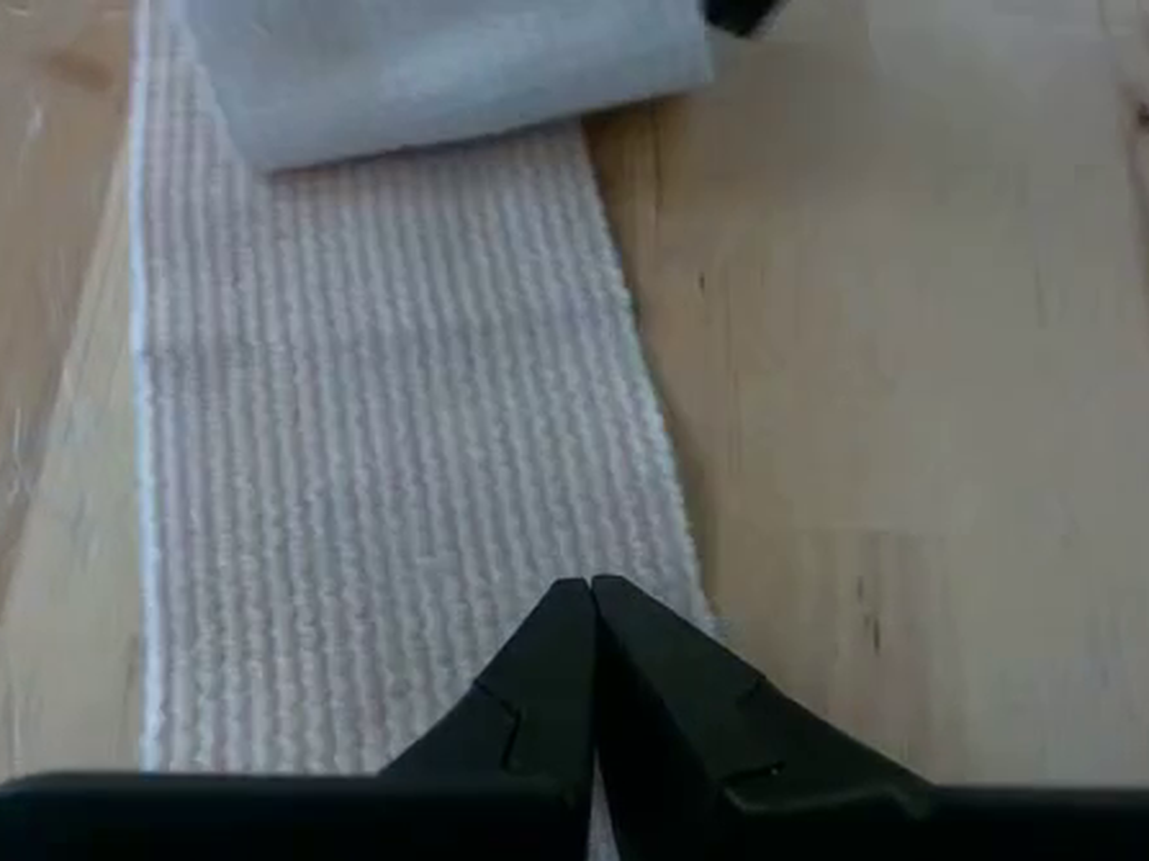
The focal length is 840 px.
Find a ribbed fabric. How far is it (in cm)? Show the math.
Location: (404, 451)
Edges: (141, 389), (647, 377)
Size in the image = √((647 - 141)² + (389 - 377)²) = 506 px
Physical size ≈ 7.6 cm
Distance from the camera = focal length × physical size / size in the image = 840 × 7.6 / 506 = 12.6 cm
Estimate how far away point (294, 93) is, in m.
0.13
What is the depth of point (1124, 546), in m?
0.12
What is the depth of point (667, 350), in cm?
12.9
